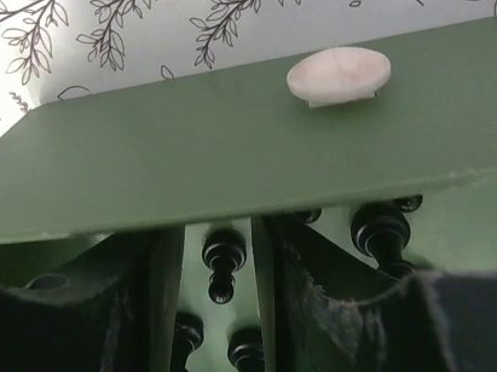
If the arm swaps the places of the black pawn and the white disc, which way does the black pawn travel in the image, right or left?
right

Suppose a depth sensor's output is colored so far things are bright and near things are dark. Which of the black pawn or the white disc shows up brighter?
the black pawn

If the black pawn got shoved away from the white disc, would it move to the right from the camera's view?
no

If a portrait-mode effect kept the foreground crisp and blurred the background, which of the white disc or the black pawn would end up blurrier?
the black pawn

